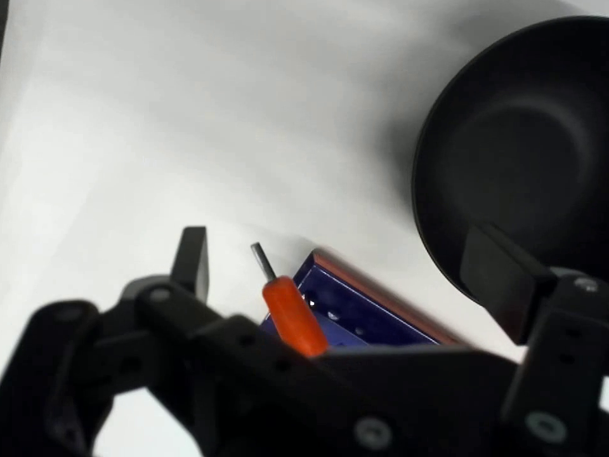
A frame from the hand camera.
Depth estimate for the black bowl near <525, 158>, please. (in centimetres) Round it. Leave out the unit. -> 35
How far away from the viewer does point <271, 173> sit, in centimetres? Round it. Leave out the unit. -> 35
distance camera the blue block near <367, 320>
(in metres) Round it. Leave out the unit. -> 0.35
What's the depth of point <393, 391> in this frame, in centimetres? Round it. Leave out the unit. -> 8
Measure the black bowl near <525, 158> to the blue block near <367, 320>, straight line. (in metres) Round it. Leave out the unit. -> 0.16
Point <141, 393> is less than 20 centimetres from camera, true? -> Nope
